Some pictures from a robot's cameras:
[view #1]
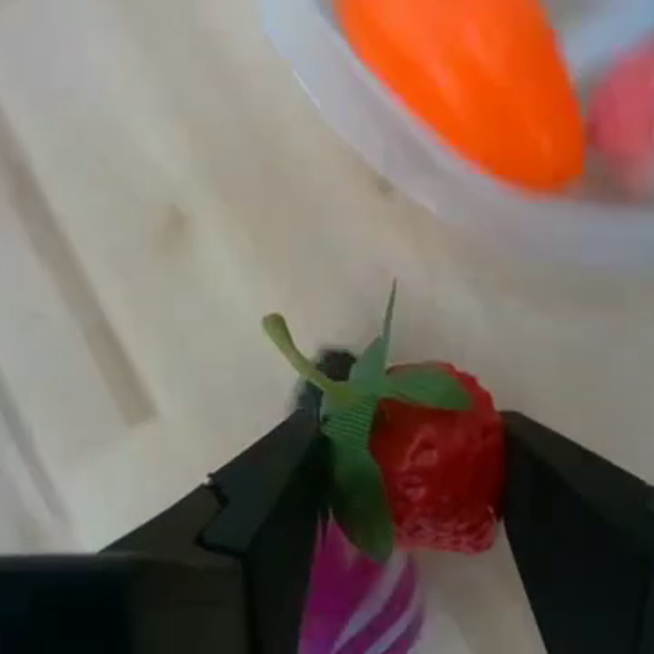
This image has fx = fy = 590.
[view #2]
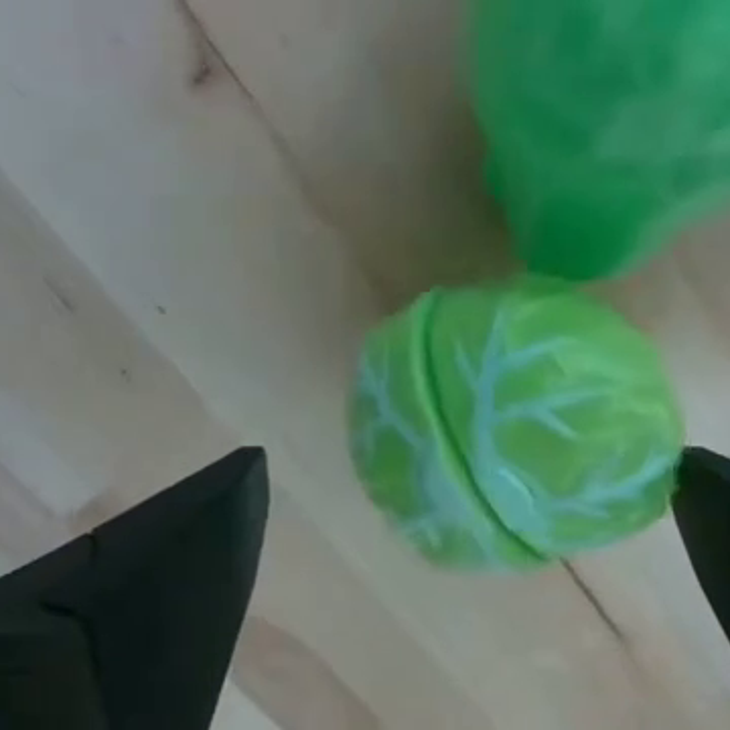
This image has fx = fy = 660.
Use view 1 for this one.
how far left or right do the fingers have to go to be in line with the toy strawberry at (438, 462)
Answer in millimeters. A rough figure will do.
4 mm to the right.
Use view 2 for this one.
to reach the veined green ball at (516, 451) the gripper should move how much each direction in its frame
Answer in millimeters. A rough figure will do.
1 mm to the right, 14 mm up, 18 mm back.
